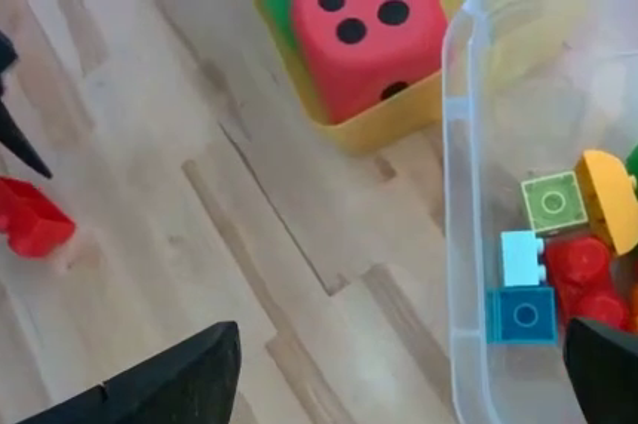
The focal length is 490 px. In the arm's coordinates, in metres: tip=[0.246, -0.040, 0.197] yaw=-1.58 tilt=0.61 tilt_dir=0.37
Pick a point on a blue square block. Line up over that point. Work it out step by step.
Blue square block: pixel (521, 306)
Where the gripper would land: (441, 353)
Error right in the image: about 0.034 m
Error up in the image: about 0.029 m
Image right, in the arm's axes = (cos(yaw), sin(yaw)) = (cos(-1.58), sin(-1.58)) = (-0.009, -1.000)
Image up, in the arm's axes = (-sin(yaw), cos(yaw)) = (1.000, -0.009)
Move = error right * image right + error up * image up = 0.034 * (-0.009, -1.000) + 0.029 * (1.000, -0.009) = (0.029, -0.034) m
New position = tip + move = (0.246, -0.040) + (0.029, -0.034) = (0.275, -0.074) m
Distance to move = sqrt(0.029^2 + (-0.034)^2) = 0.045 m
Lined up before the move (within 0.02 m)? 0.045 >= 0.02, so no
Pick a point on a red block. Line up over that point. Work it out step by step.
Red block: pixel (25, 217)
Where the gripper would land: (441, 353)
Error right in the image: about -0.315 m
Error up in the image: about 0.102 m
Image right, in the arm's axes = (cos(yaw), sin(yaw)) = (cos(-1.58), sin(-1.58)) = (-0.009, -1.000)
Image up, in the arm's axes = (-sin(yaw), cos(yaw)) = (1.000, -0.009)
Move = error right * image right + error up * image up = -0.315 * (-0.009, -1.000) + 0.102 * (1.000, -0.009) = (0.105, 0.314) m
New position = tip + move = (0.246, -0.040) + (0.105, 0.314) = (0.351, 0.274) m
Distance to move = sqrt(0.105^2 + 0.314^2) = 0.331 m
Lined up before the move (within 0.02 m)? 0.331 >= 0.02, so no
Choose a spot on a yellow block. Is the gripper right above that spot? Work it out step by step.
Yellow block: pixel (606, 184)
Where the gripper would land: (441, 353)
Error right in the image: about 0.083 m
Error up in the image: about 0.095 m
Image right, in the arm's axes = (cos(yaw), sin(yaw)) = (cos(-1.58), sin(-1.58)) = (-0.009, -1.000)
Image up, in the arm's axes = (-sin(yaw), cos(yaw)) = (1.000, -0.009)
Move = error right * image right + error up * image up = 0.083 * (-0.009, -1.000) + 0.095 * (1.000, -0.009) = (0.094, -0.084) m
New position = tip + move = (0.246, -0.040) + (0.094, -0.084) = (0.340, -0.124) m
Distance to move = sqrt(0.094^2 + (-0.084)^2) = 0.126 m
Lined up (within 0.02 m)? 0.126 >= 0.02, so no
